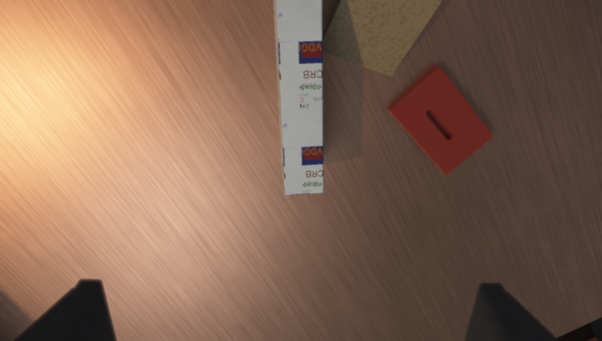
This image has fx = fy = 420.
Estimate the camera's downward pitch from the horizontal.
67°

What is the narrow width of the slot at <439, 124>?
0.7 cm

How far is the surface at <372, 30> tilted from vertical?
58°

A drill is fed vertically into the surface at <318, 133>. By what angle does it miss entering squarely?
1°

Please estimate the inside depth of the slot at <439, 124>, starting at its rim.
0.7 cm

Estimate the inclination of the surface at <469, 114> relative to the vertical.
90°

